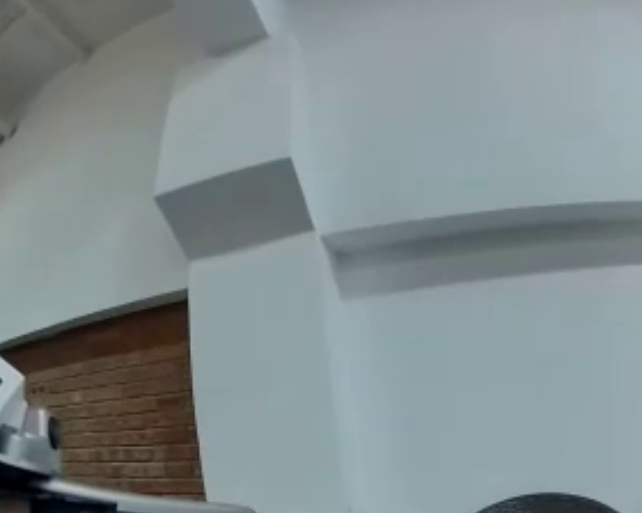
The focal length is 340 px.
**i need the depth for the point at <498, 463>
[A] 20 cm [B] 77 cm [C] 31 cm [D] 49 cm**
[B] 77 cm

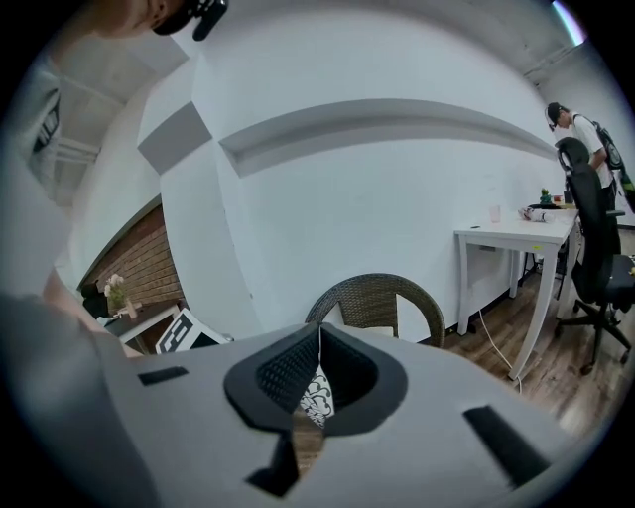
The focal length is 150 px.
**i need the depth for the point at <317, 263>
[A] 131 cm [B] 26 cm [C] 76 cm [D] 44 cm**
[C] 76 cm

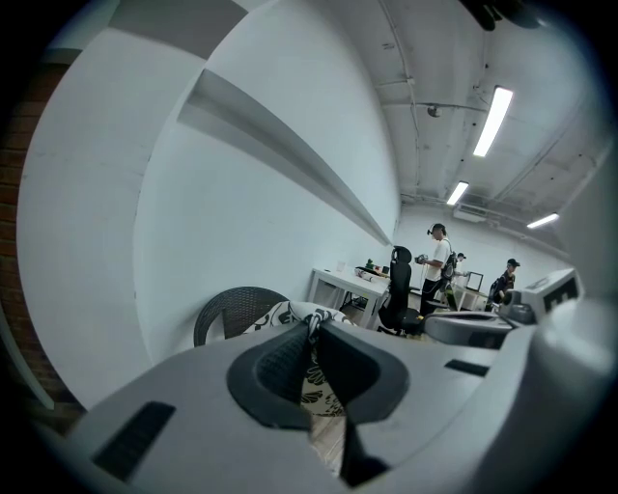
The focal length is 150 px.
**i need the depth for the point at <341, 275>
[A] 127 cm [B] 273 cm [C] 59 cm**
[A] 127 cm

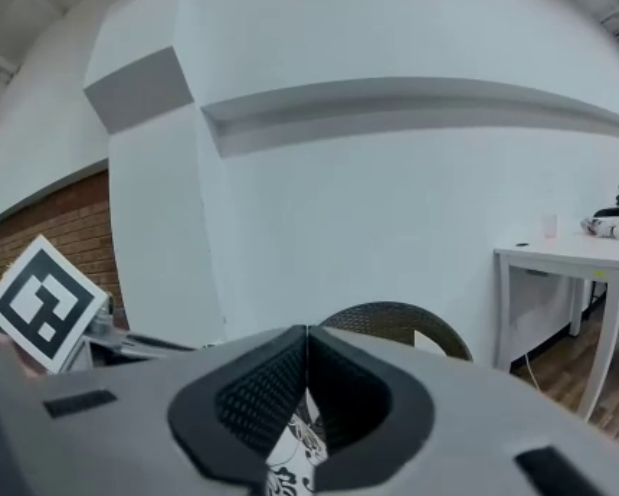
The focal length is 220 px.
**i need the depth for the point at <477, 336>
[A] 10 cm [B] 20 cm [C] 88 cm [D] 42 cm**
[C] 88 cm

